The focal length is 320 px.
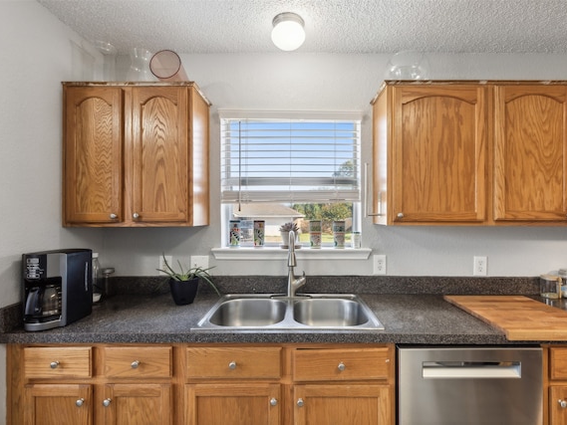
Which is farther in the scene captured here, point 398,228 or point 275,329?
point 398,228

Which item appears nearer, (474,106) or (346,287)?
(474,106)

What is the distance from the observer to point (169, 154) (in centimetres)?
171

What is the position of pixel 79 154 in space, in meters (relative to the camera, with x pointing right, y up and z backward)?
(-1.10, 0.31, -1.74)

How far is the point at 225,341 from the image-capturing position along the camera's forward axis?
1355mm

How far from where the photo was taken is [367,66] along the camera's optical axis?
80.3 inches

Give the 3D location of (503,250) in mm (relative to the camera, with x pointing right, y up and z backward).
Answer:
(1407, -242, -1994)

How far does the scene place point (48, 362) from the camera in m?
1.38

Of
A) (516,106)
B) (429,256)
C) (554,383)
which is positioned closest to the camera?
(554,383)

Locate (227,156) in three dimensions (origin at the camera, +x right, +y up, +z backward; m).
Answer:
(-0.36, 0.37, -2.09)

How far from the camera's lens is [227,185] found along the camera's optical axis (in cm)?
209

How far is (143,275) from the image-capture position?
206 cm

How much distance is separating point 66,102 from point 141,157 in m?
0.51

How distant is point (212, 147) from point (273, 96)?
20.4 inches

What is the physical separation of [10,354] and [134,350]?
538 millimetres

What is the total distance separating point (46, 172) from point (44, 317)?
72 centimetres

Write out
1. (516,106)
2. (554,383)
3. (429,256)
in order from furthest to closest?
1. (429,256)
2. (516,106)
3. (554,383)

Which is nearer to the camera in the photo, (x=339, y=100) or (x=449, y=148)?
(x=449, y=148)

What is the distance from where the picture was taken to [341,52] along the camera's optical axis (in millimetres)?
2026

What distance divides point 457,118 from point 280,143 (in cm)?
104

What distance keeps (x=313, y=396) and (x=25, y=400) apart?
1.24 metres

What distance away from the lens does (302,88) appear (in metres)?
2.05

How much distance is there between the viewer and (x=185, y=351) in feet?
4.51
